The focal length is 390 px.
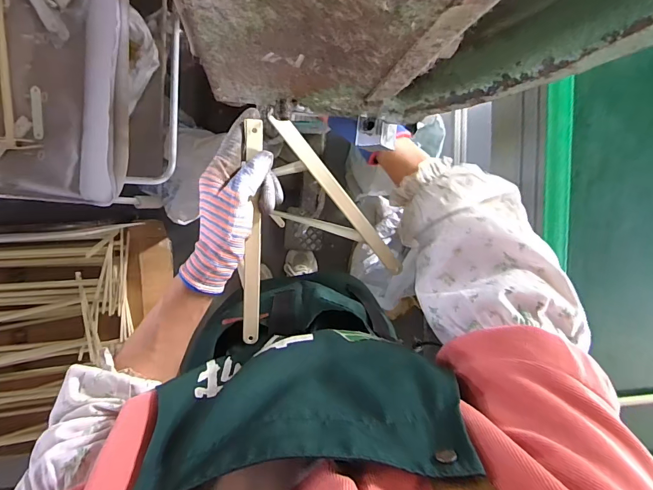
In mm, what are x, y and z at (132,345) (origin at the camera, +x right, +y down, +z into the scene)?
(-193, 100, 370)

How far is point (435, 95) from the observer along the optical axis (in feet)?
0.728

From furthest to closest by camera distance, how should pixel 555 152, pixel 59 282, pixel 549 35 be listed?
pixel 59 282
pixel 555 152
pixel 549 35

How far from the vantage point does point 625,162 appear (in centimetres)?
79.1

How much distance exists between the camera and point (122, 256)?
3.907 feet

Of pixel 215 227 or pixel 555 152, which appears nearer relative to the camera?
pixel 215 227

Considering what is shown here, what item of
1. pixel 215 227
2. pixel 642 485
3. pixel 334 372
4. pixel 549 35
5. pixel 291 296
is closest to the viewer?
pixel 549 35

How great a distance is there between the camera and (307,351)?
1.160 feet

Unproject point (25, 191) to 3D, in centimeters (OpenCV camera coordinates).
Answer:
(-55.0, -9.7, 66.0)

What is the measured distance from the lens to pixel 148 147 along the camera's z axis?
127.3cm

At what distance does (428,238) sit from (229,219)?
215 mm

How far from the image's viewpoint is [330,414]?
28.1 centimetres

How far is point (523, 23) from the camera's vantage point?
186mm

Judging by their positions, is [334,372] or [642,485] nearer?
[642,485]

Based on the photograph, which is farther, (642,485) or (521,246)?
(521,246)

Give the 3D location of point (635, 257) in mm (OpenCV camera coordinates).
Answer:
(620, 26, 868)

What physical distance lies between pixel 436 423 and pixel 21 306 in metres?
1.579

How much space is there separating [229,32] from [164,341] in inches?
12.84

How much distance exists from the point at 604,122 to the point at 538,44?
72.9 cm

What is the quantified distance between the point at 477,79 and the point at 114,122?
507 mm

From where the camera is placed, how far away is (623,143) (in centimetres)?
79.3

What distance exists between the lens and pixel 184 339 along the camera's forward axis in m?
0.391

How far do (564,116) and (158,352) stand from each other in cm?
74.6
